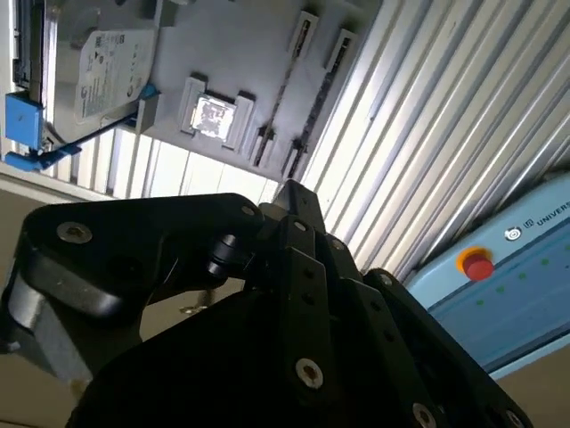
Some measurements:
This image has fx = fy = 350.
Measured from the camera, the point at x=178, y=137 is 355 mm away.
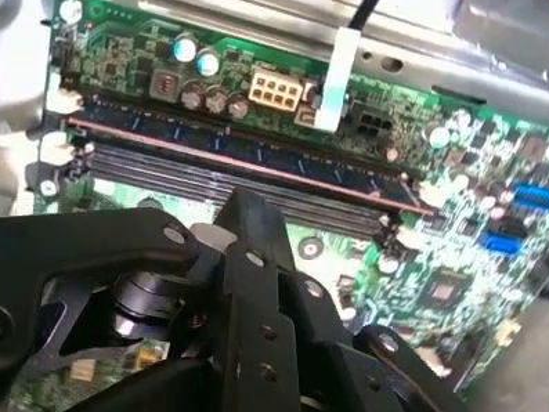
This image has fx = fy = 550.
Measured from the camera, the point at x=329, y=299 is 125 mm away.
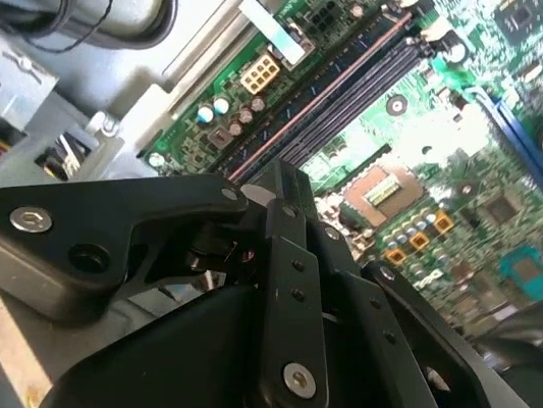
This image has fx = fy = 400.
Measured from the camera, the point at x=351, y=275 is 99 mm away.
